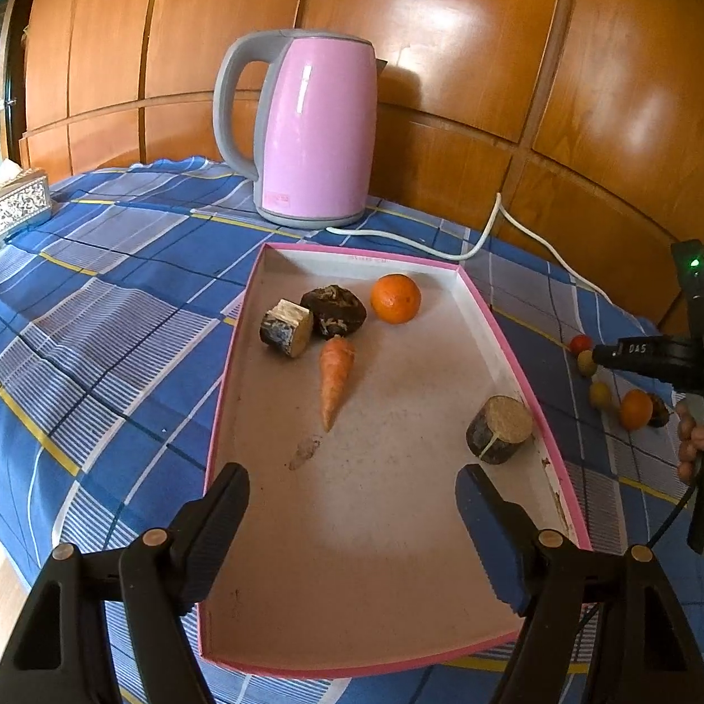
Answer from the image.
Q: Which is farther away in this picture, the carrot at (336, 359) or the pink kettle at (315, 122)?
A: The pink kettle.
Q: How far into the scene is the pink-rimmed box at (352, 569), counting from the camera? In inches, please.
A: About 5.6 inches.
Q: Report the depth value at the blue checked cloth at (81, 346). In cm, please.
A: About 20.2 centimeters.
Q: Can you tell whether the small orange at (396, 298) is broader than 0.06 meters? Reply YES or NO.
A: NO.
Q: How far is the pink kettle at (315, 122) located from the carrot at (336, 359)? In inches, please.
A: About 10.5 inches.
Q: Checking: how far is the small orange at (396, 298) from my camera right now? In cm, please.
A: About 24.6 centimeters.
